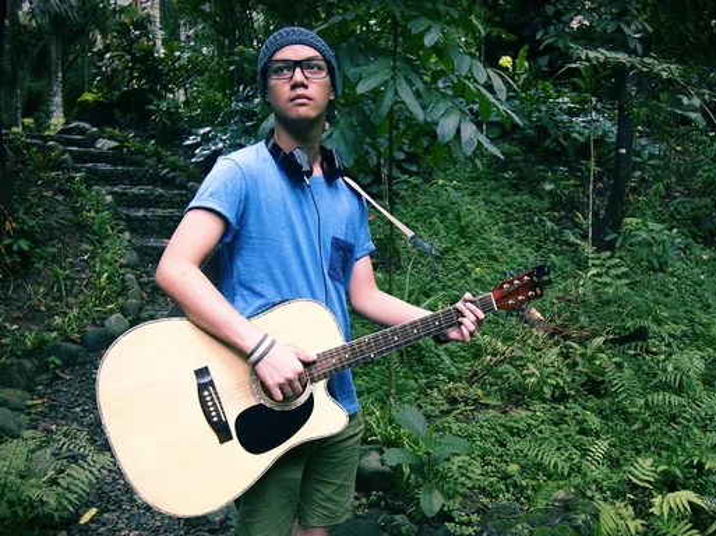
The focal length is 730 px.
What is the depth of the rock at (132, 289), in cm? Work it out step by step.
Edge pixels: (131, 272), (133, 301)
Physical span ≈ 26.6 cm
Apparent span = √((133 − 131)² + (301 − 272)²) = 29 px
Depth = focal length × physical span ÷ apparent span = 730 × 26.6 ÷ 29 = 669.6 cm
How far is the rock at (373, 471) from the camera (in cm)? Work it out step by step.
Edge pixels: (369, 448), (369, 493)
Physical span ≈ 25.5 cm
Apparent span = 493 − 448 = 45 px
Depth = focal length × physical span ÷ apparent span = 730 × 25.5 ÷ 45 = 413.7 cm
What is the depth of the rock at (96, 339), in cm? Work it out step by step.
Edge pixels: (82, 339), (114, 339)
Physical span ≈ 26.1 cm
Apparent span = 114 − 82 = 32 px
Depth = focal length × physical span ÷ apparent span = 730 × 26.1 ÷ 32 = 595.4 cm
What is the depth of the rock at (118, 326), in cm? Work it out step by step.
Edge pixels: (107, 331), (125, 317)
Physical span ≈ 18.9 cm
Apparent span = √((125 − 107)² + (331 − 317)²) = 23 px
Depth = focal length × physical span ÷ apparent span = 730 × 18.9 ÷ 23 = 599.9 cm
